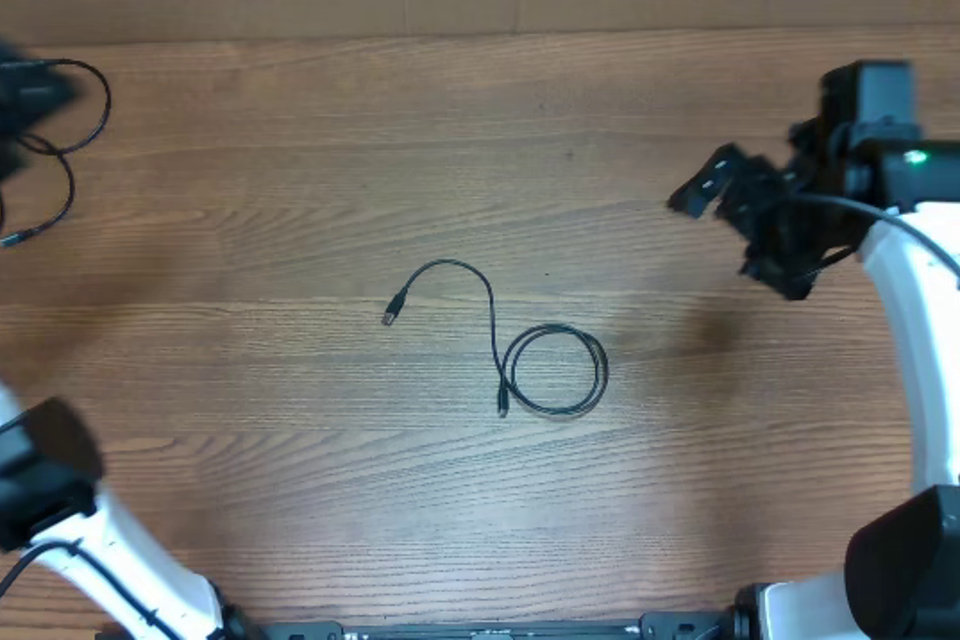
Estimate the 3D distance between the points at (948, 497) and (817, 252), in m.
0.329
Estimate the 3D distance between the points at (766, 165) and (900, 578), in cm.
35.9
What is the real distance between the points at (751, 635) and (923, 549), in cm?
31.5
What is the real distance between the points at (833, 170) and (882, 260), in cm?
7.2
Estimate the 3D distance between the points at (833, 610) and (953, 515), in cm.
19.3
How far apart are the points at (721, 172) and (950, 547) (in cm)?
37.1
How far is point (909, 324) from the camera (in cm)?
48.6
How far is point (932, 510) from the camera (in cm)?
41.4
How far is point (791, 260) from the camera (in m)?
0.686
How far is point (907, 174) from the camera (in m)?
0.500
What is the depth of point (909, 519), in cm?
43.5
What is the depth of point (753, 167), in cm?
67.6
